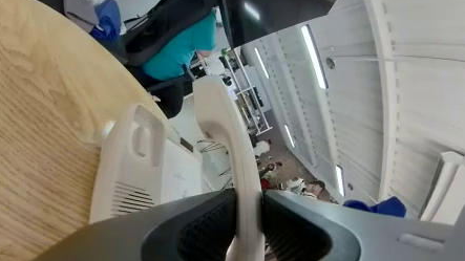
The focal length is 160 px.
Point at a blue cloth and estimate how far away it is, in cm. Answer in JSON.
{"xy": [166, 65], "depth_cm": 89.7}
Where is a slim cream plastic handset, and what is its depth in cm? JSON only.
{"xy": [217, 117], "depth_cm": 11.3}
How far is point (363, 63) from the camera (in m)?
2.051
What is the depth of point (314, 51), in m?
2.465
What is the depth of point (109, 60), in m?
0.219
